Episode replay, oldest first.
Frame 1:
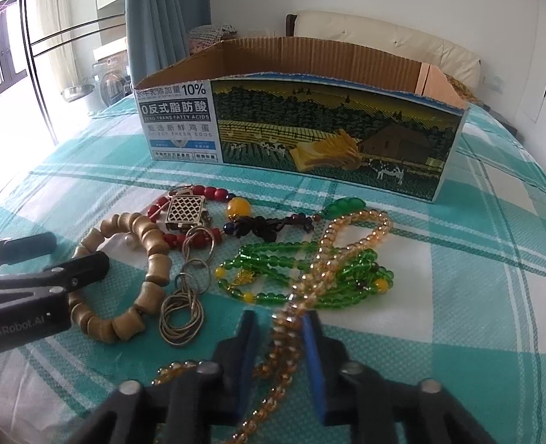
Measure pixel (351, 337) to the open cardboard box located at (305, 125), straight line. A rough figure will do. 15 cm.
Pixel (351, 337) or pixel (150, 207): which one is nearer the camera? Pixel (351, 337).
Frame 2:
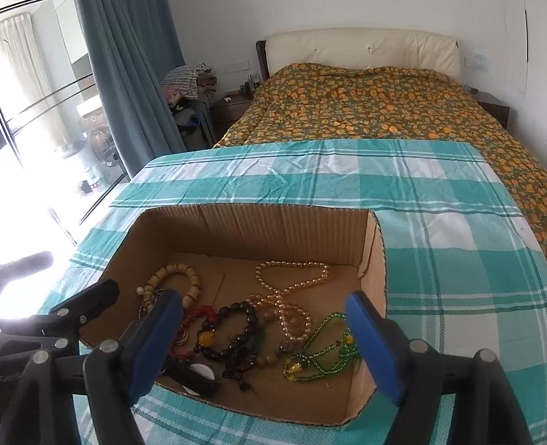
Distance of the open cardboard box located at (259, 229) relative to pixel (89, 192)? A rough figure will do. 305 cm.
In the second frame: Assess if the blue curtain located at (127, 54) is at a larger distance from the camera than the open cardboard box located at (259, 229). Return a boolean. True
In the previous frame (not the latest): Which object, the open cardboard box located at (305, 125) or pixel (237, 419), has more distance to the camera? The open cardboard box located at (305, 125).
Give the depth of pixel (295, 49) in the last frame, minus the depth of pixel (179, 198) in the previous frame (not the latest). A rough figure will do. 162 cm.
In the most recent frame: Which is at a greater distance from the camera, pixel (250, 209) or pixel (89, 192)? Pixel (89, 192).
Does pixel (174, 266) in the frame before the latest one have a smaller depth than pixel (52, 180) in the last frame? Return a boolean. True
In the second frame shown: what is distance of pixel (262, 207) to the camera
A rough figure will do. 28 cm.
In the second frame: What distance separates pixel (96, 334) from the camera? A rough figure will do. 23 cm.
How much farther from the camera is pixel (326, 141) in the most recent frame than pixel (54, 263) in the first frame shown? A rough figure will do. 43 cm.
